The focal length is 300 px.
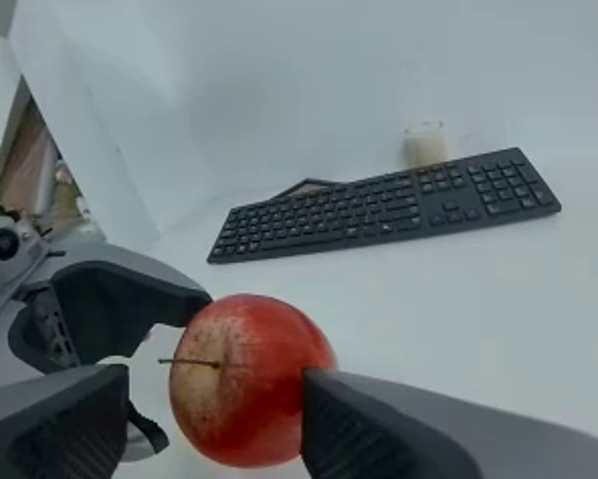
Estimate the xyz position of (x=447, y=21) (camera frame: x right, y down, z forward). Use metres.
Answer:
(0.221, -0.287, 0.364)

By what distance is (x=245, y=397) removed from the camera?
0.338ft

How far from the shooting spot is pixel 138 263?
166mm

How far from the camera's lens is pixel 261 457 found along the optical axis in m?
0.11

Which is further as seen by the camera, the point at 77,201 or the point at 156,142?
the point at 77,201

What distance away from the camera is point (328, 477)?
0.09 meters

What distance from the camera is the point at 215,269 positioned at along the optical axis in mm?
438

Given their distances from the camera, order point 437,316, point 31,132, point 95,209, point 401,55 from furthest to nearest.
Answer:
point 31,132 > point 95,209 > point 401,55 > point 437,316

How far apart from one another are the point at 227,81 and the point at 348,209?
383 millimetres

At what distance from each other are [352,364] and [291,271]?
0.498ft

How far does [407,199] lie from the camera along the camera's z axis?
1.283ft

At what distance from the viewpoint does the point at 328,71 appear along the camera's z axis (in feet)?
1.58

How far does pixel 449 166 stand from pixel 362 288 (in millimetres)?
215

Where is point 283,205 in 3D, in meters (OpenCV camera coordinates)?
(-0.022, -0.053, 0.477)

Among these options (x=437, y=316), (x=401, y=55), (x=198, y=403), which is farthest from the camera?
(x=401, y=55)

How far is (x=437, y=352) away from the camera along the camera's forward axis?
0.788 feet

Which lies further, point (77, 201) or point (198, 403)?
point (77, 201)

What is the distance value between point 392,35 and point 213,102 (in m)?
0.39

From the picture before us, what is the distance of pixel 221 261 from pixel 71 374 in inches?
14.61

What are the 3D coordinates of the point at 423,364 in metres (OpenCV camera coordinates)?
(0.099, 0.096, 0.236)

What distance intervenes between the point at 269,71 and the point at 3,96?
147.1 centimetres

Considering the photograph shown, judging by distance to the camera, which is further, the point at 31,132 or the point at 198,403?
the point at 31,132

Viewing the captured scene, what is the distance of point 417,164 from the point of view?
0.47m
